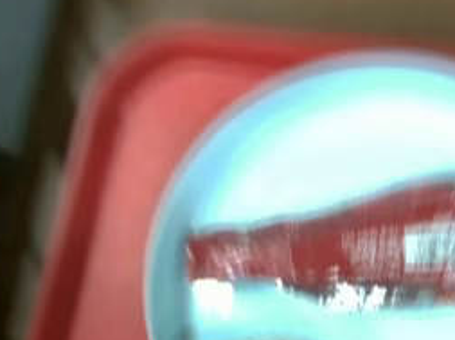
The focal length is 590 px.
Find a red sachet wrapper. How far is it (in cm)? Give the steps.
Location: (418, 247)
Edge pixels: (353, 204), (356, 308)
Size in pixels = sqrt((356 - 353)**2 + (308 - 204)**2) = 104 px
Physical size ~ 4.3 cm
Depth = focal length * physical size / size in pixels = 590 * 4.3 / 104 = 24.4 cm
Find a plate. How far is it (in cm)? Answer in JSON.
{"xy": [373, 121], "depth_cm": 24.2}
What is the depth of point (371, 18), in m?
0.26
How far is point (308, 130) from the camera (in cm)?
24.9
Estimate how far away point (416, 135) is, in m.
0.24
